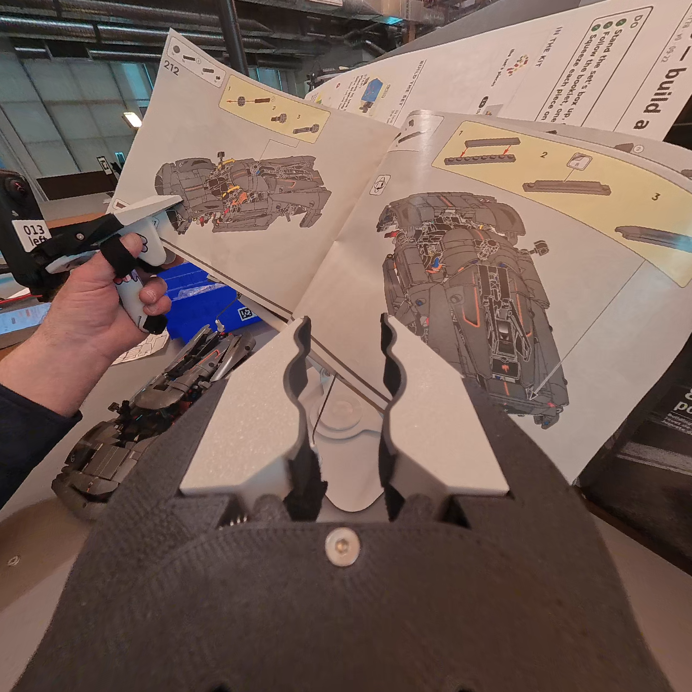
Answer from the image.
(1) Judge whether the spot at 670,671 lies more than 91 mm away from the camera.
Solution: Yes.
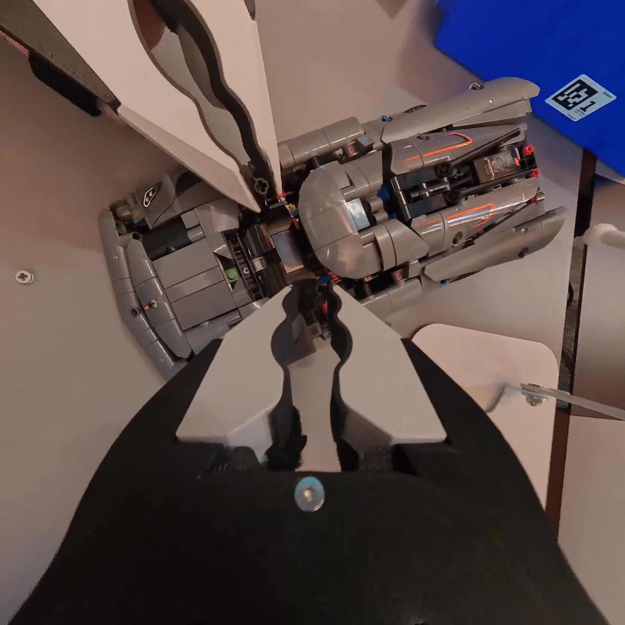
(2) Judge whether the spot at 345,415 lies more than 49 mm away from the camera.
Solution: Yes.
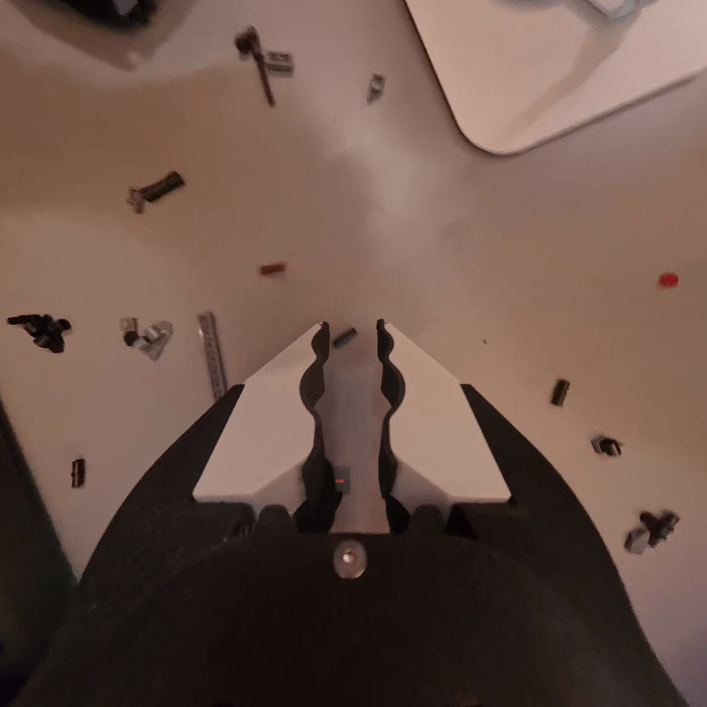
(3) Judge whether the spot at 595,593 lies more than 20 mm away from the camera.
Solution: Yes.
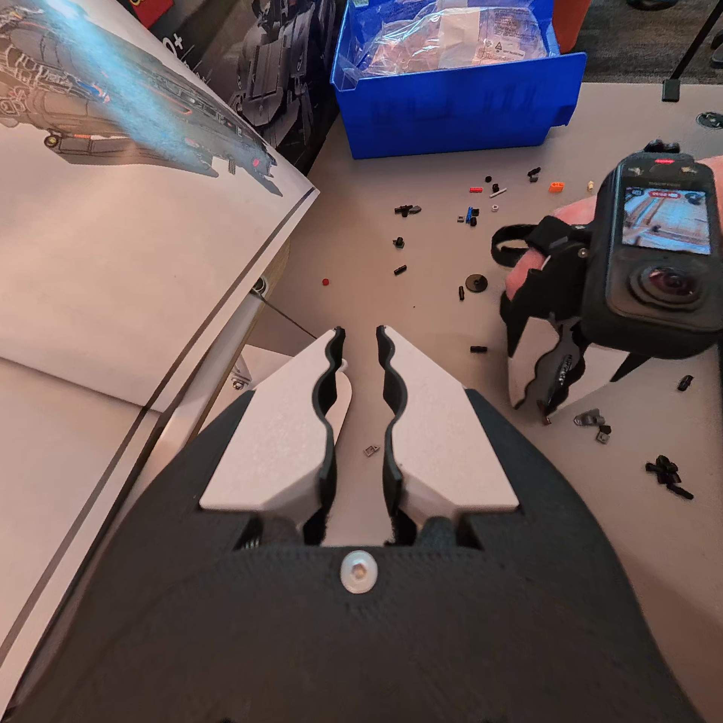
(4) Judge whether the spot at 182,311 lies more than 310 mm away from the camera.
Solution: No.
